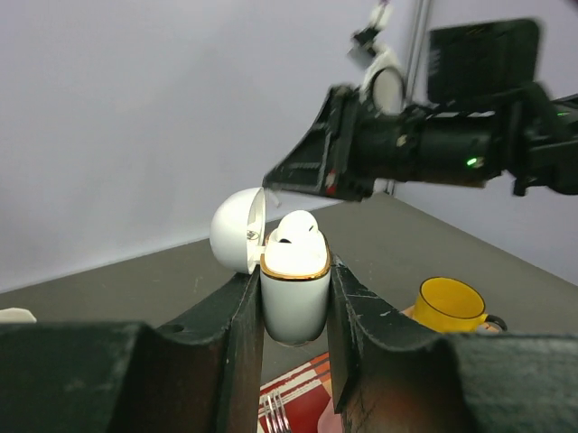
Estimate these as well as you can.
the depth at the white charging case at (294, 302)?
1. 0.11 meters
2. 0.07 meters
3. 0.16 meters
1. 0.11 meters

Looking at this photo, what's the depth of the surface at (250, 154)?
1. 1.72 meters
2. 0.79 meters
2. 0.79 meters

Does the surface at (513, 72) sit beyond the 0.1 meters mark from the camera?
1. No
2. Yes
2. Yes

